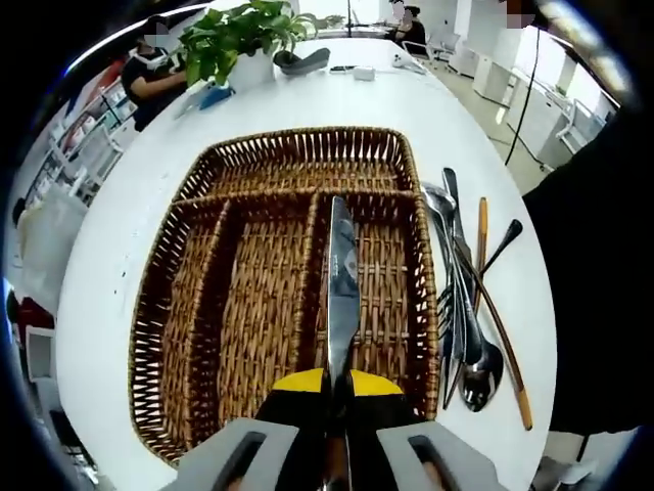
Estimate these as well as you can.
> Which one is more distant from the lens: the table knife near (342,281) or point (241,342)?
Point (241,342).
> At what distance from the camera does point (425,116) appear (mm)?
300 mm.
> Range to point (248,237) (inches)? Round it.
8 in.
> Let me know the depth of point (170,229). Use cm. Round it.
18 cm.
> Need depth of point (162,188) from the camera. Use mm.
274 mm.
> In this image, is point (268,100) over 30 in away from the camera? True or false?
False.
